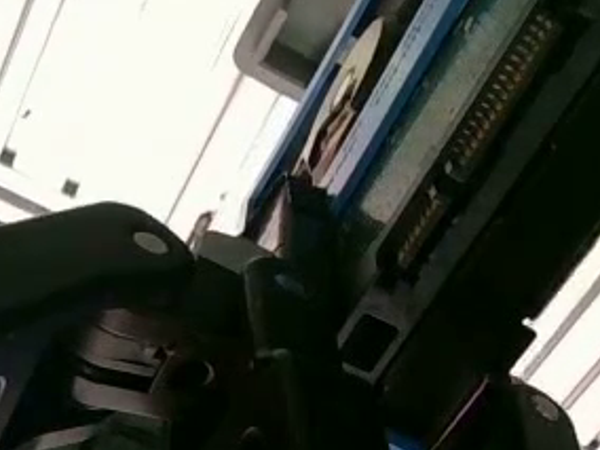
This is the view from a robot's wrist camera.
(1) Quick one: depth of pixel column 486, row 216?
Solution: 11.0 cm or so.
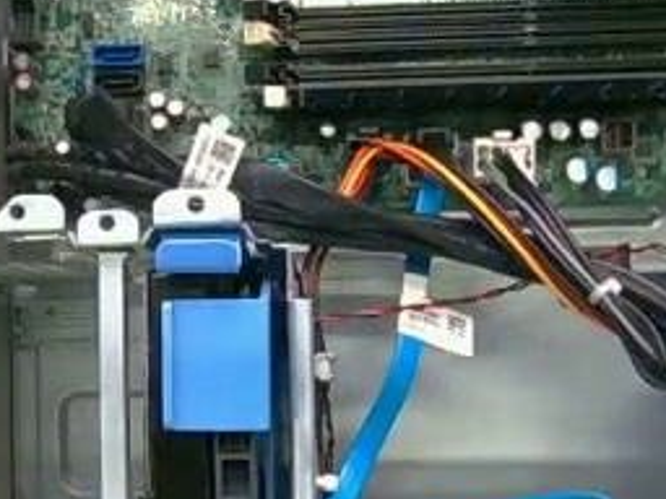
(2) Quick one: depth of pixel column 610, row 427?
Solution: 36.1 cm or so.
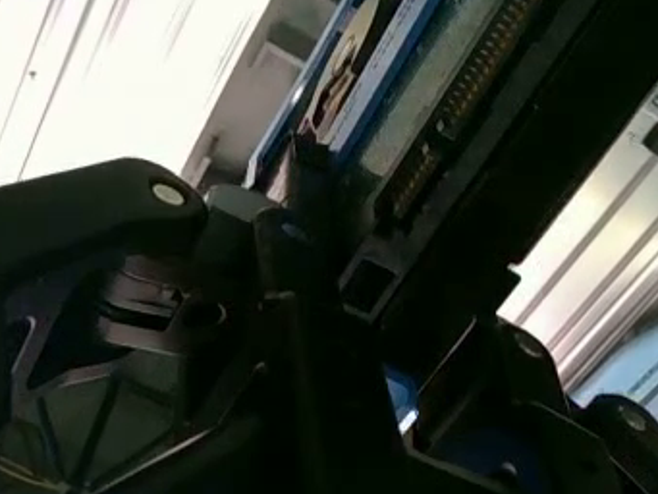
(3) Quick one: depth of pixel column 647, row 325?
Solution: 63.0 cm or so.
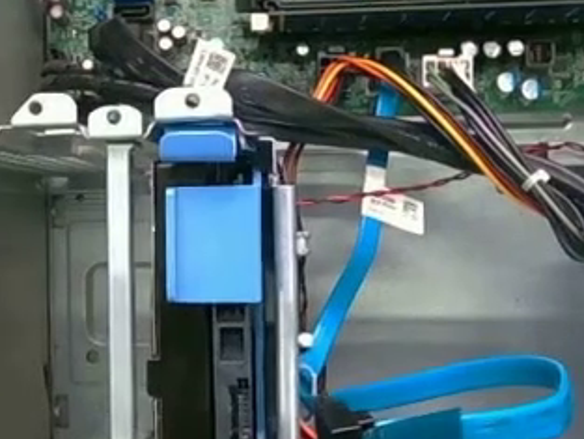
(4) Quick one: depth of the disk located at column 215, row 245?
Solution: 16.4 cm or so.
